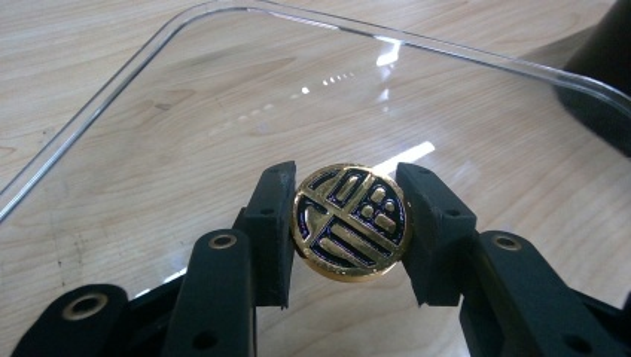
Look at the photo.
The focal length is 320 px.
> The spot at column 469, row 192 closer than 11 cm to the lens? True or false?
false
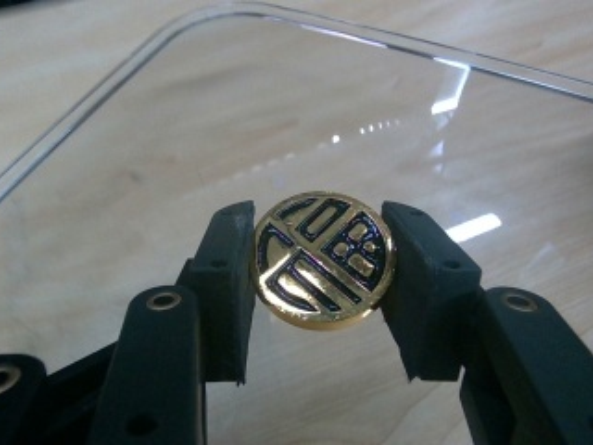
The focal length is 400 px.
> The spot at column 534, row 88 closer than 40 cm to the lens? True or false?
true
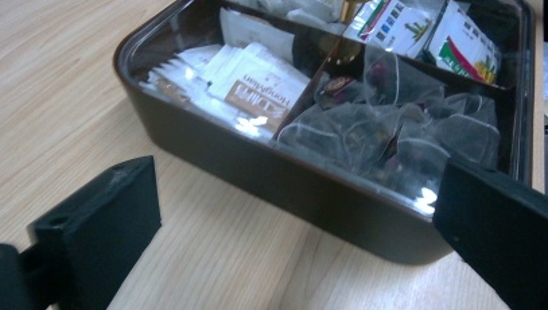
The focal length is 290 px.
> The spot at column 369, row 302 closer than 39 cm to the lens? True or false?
true
